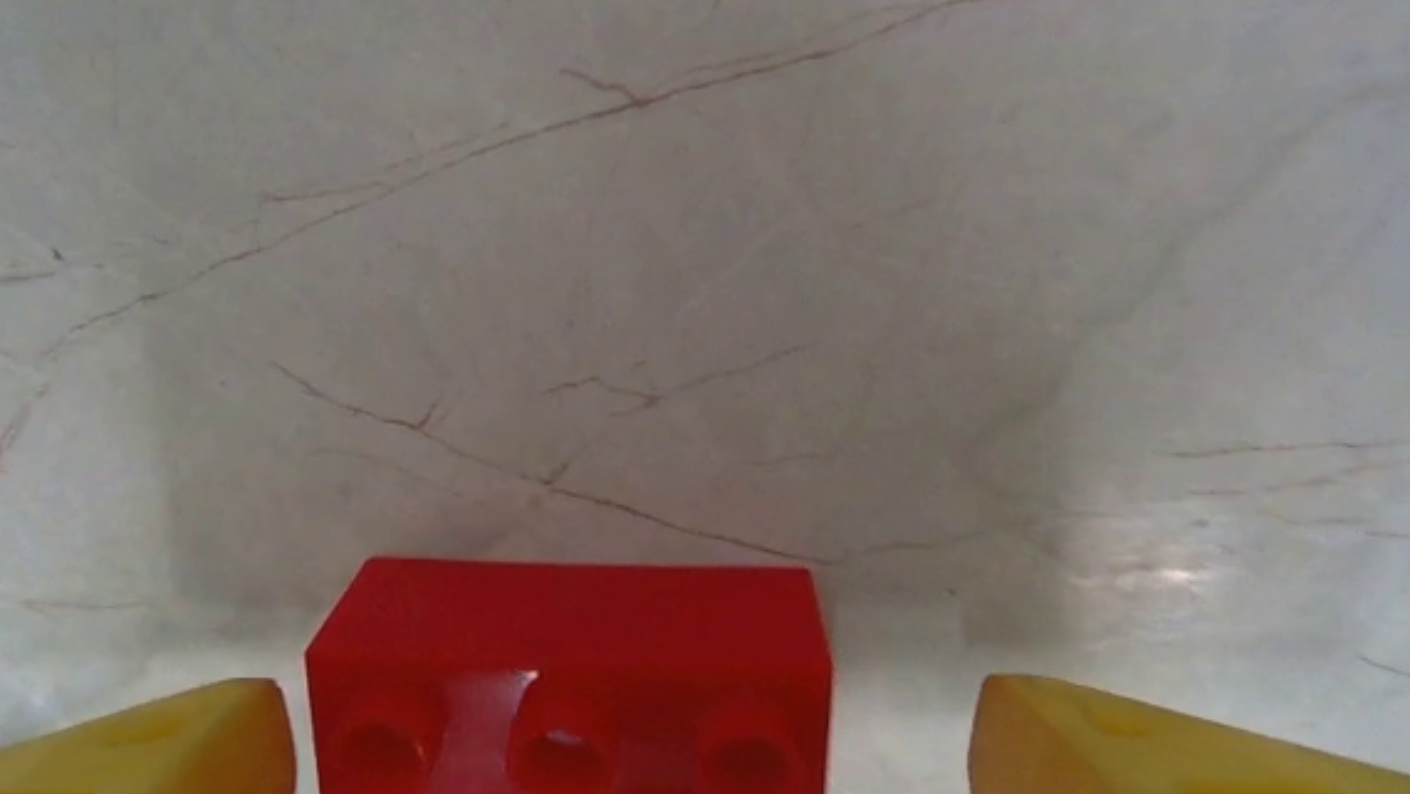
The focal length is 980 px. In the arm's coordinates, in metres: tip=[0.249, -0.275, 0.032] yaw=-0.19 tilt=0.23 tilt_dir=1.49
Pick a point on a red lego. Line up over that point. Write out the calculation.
Red lego: pixel (572, 758)
Spot straight below the gripper: (629, 731)
Offset right in the image ≈ -0.005 m
Offset up in the image ≈ 0.001 m
Image right, in the arm's axes = (cos(yaw), sin(yaw)) = (cos(-0.19), sin(-0.19)) = (0.982, -0.189)
Image up, in the arm's axes = (-sin(yaw), cos(yaw)) = (0.189, 0.982)
Move = offset right × image right + offset up × image up = -0.005 × (0.982, -0.189) + 0.001 × (0.189, 0.982) = (-0.005, 0.002) m
New position = tip + move = (0.249, -0.275) + (-0.005, 0.002) = (0.244, -0.273) m
Distance to move = √((-0.005)² + 0.002²) = 0.005 m
Lined up before the move (within 0.02 m)? 0.005 < 0.02, so yes
